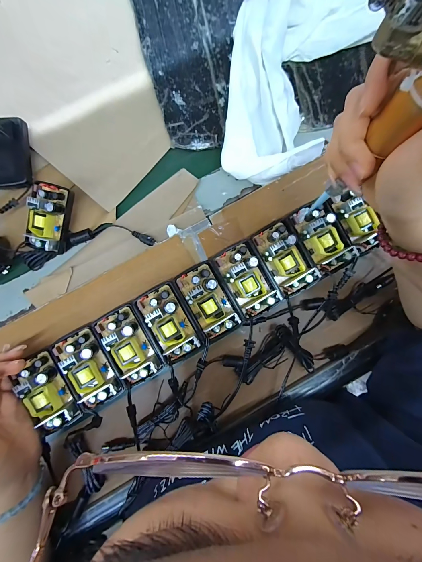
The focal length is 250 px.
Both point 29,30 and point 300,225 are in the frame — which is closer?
point 300,225

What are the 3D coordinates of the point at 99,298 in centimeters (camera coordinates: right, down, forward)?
(-12.4, 2.0, 27.8)

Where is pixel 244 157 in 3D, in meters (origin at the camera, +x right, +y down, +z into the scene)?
(0.043, -0.159, 0.321)

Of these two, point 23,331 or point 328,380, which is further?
point 328,380

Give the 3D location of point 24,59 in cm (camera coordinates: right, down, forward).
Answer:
(-23.8, -28.4, 31.8)

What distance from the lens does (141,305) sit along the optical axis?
0.270 m

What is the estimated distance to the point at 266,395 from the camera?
13.14 inches

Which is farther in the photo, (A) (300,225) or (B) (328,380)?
(B) (328,380)

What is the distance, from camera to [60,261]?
0.321 metres

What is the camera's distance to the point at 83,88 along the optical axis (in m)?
0.324

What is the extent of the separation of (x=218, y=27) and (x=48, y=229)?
34.3 cm

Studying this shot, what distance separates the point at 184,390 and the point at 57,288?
0.207 m

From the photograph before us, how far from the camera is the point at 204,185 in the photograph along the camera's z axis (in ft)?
1.100

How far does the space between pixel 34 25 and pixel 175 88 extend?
19.7 centimetres

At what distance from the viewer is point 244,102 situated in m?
0.299

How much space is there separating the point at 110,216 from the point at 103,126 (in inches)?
4.77

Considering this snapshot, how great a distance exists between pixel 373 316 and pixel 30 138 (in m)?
0.505

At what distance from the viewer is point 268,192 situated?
0.945 ft

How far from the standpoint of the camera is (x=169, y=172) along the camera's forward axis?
0.337 meters

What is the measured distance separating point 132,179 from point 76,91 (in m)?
0.131

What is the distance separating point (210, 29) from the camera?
0.330 meters
